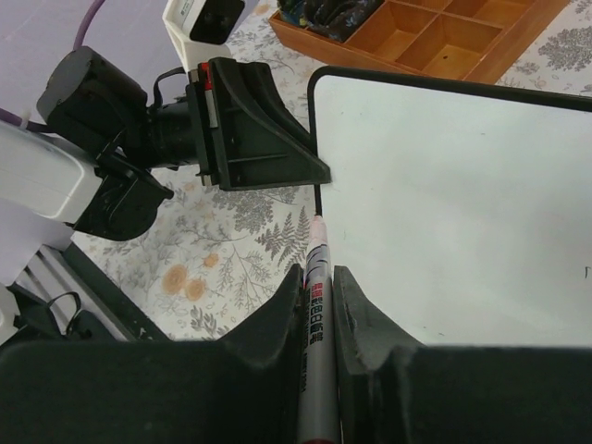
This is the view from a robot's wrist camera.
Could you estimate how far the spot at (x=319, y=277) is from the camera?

5.6 inches

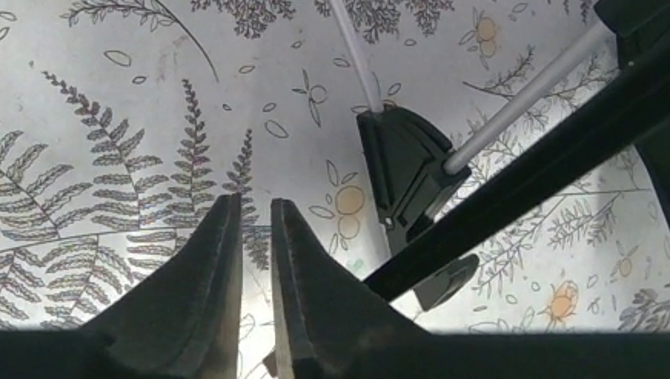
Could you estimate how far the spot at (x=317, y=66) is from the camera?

9.1 inches

